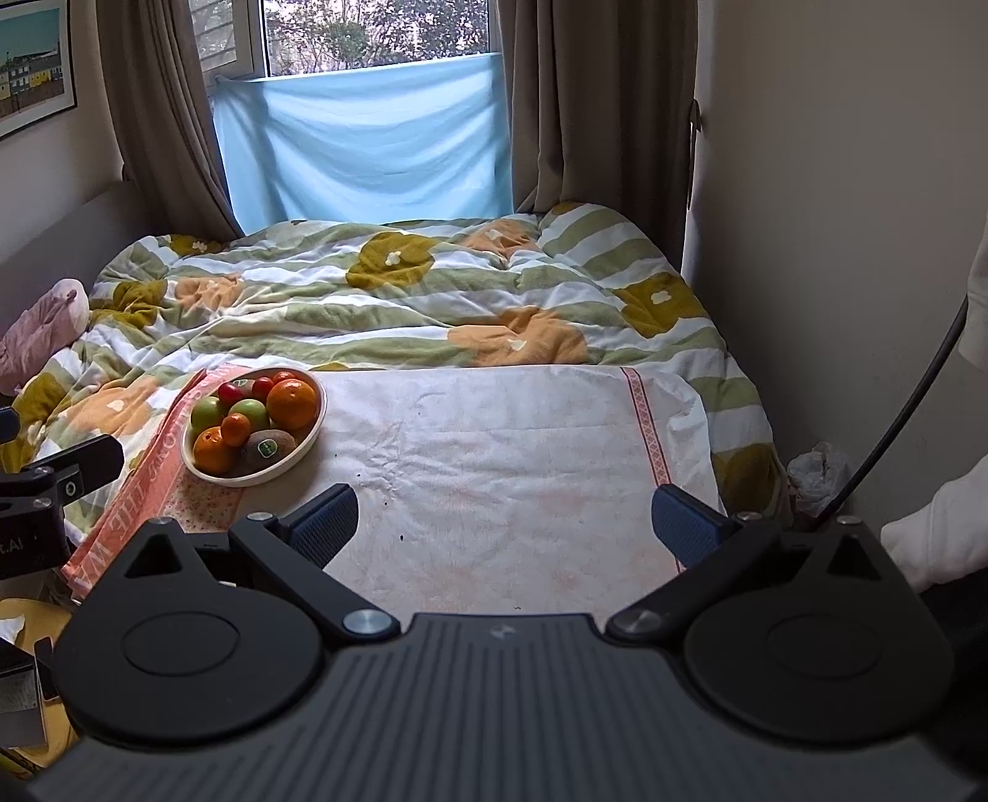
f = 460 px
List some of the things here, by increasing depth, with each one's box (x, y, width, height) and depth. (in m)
1. orange fruit: [193, 426, 44, 50], 0.436 m
2. orange fruit: [220, 412, 33, 36], 0.439 m
3. white tablecloth: [239, 366, 483, 260], 0.457 m
4. white fruit bowl: [182, 367, 144, 121], 0.471 m
5. green apple: [190, 395, 34, 42], 0.477 m
6. green apple: [228, 399, 42, 33], 0.482 m
7. red apple: [216, 382, 31, 27], 0.489 m
8. orange fruit: [266, 379, 52, 52], 0.490 m
9. red apple: [251, 377, 24, 26], 0.509 m
10. white plastic bag: [787, 442, 63, 75], 0.739 m
11. brown curtain: [498, 0, 200, 268], 1.164 m
12. light blue cloth: [211, 54, 301, 178], 1.510 m

